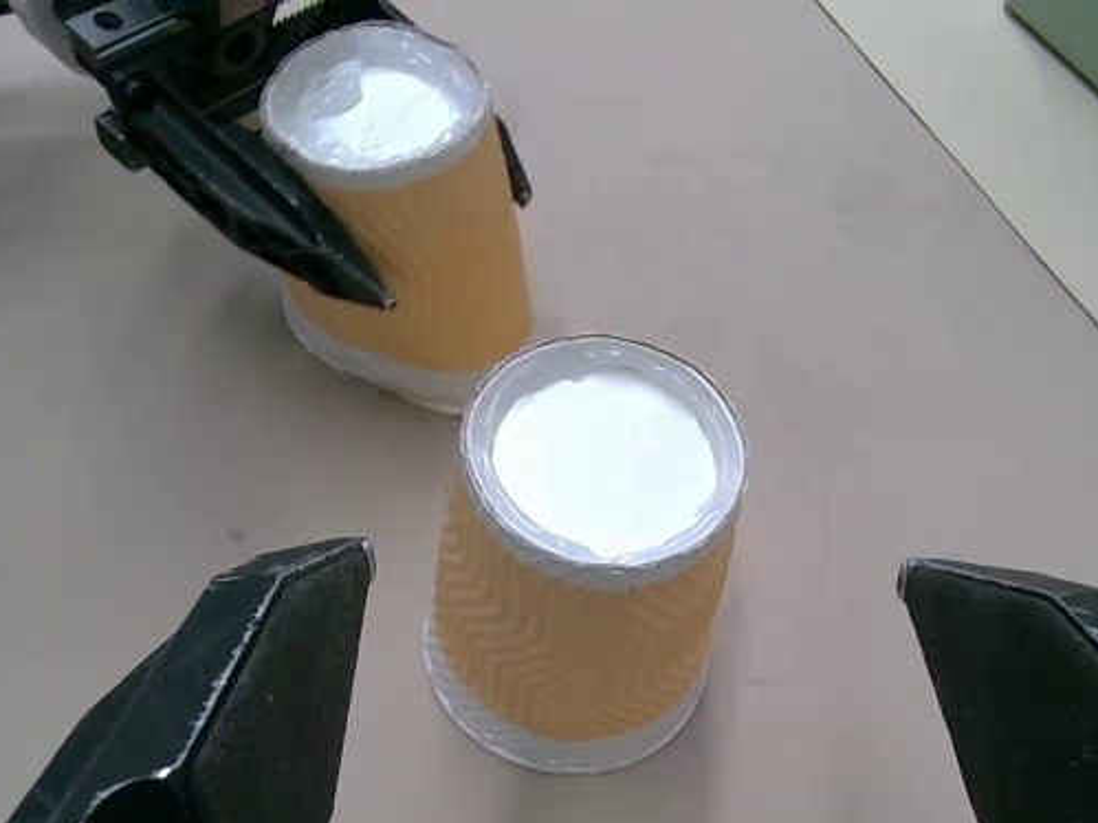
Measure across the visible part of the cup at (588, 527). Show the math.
Actual size ≈ 9.8 cm
Edges: (540, 770), (626, 340)
Apparent size = √((626 − 540)² + (770 − 340)²) = 439 px
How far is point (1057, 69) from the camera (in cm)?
43.6
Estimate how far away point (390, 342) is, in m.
0.237
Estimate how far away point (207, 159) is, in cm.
20.5
